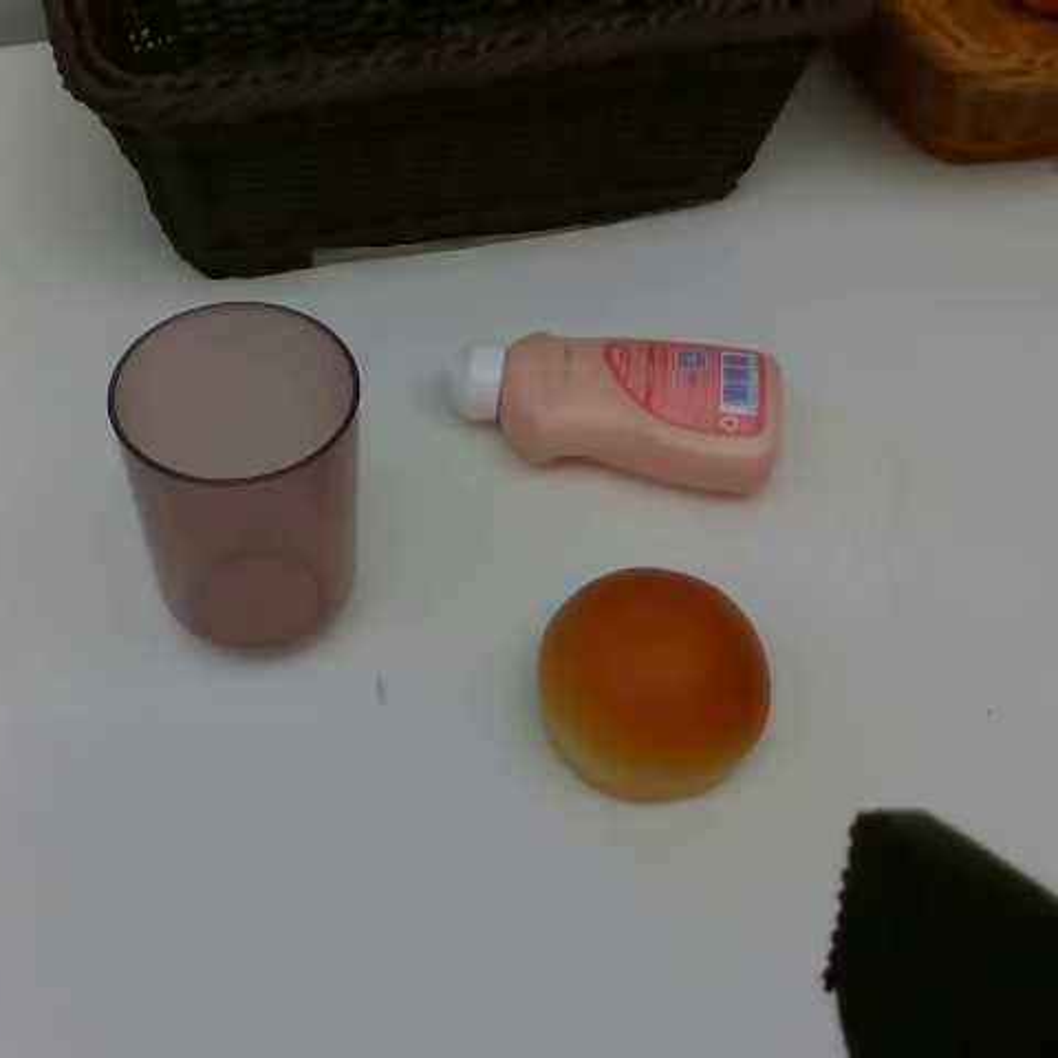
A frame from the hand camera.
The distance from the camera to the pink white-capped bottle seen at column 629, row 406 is 0.45 metres.
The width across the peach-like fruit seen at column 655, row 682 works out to 0.07 metres.
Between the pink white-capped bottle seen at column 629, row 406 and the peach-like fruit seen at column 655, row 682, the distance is 0.11 metres.
